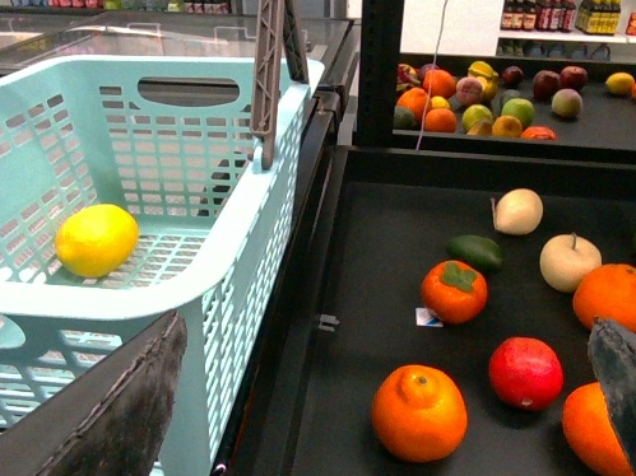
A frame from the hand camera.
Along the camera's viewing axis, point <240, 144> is 53.1 cm out.
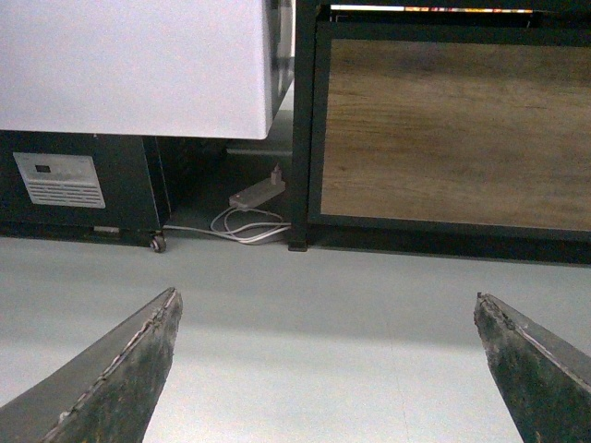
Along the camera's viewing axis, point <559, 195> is 88.9 cm out.
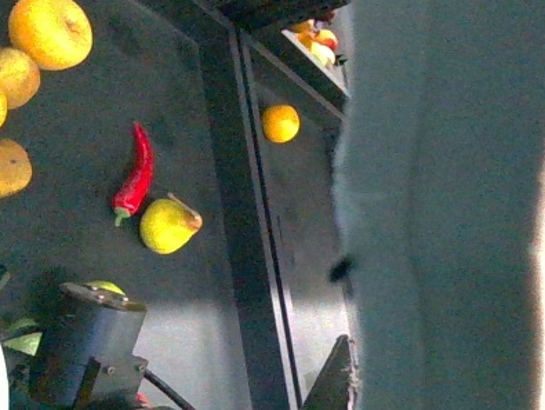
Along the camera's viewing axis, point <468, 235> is 5.4 cm out.
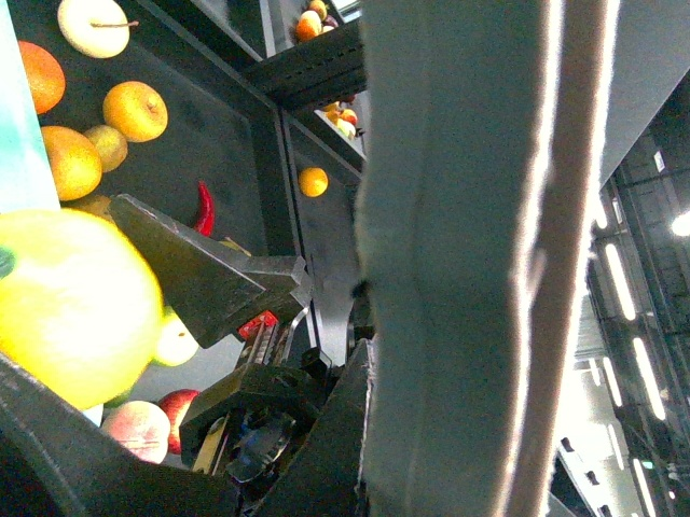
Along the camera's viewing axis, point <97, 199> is 51.1 cm out.
